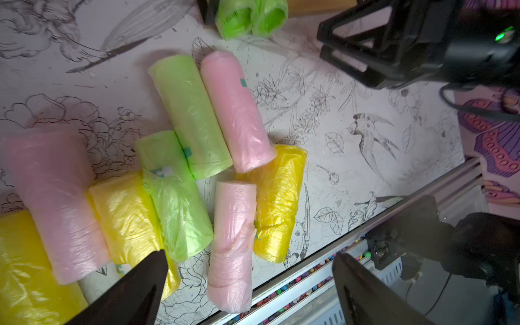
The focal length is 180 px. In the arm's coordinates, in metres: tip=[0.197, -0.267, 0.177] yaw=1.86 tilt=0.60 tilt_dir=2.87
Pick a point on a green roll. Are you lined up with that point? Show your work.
Green roll: at (174, 72)
Spot straight below the gripper: (210, 201)
Gap right in the picture ≈ -0.045 m
Gap up in the picture ≈ 0.143 m
Picture right, in the arm's axes = (cos(yaw), sin(yaw)) = (cos(1.86), sin(1.86)) = (-0.285, 0.958)
Picture up, in the arm's axes = (-sin(yaw), cos(yaw)) = (-0.958, -0.285)
Move = gap right × picture right + gap up × picture up = -0.045 × (-0.285, 0.958) + 0.143 × (-0.958, -0.285) = (-0.124, -0.084) m
Target = tip + move = (0.197, -0.267) + (-0.124, -0.084) = (0.073, -0.351) m
Distance to move = √((-0.124)² + (-0.084)²) = 0.150 m
Lined up (within 0.02 m)? 0.150 ≥ 0.02, so no
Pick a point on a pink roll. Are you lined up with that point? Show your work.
Pink roll: at (252, 150)
Spot straight below the gripper: (210, 201)
Gap right in the picture ≈ 0.044 m
Gap up in the picture ≈ 0.064 m
Picture right, in the arm's axes = (cos(yaw), sin(yaw)) = (cos(1.86), sin(1.86)) = (-0.285, 0.958)
Picture up, in the arm's axes = (-sin(yaw), cos(yaw)) = (-0.958, -0.285)
Move = gap right × picture right + gap up × picture up = 0.044 × (-0.285, 0.958) + 0.064 × (-0.958, -0.285) = (-0.074, 0.024) m
Target = tip + move = (0.197, -0.267) + (-0.074, 0.024) = (0.123, -0.243) m
Distance to move = √((-0.074)² + 0.024²) = 0.078 m
Lined up (within 0.02 m)? 0.078 ≥ 0.02, so no
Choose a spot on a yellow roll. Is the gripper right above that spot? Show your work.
Yellow roll: at (277, 178)
Spot straight below the gripper: (210, 201)
Gap right in the picture ≈ 0.080 m
Gap up in the picture ≈ 0.030 m
Picture right, in the arm's axes = (cos(yaw), sin(yaw)) = (cos(1.86), sin(1.86)) = (-0.285, 0.958)
Picture up, in the arm's axes = (-sin(yaw), cos(yaw)) = (-0.958, -0.285)
Move = gap right × picture right + gap up × picture up = 0.080 × (-0.285, 0.958) + 0.030 × (-0.958, -0.285) = (-0.052, 0.068) m
Target = tip + move = (0.197, -0.267) + (-0.052, 0.068) = (0.145, -0.199) m
Distance to move = √((-0.052)² + 0.068²) = 0.086 m
Lined up (within 0.02 m)? 0.086 ≥ 0.02, so no
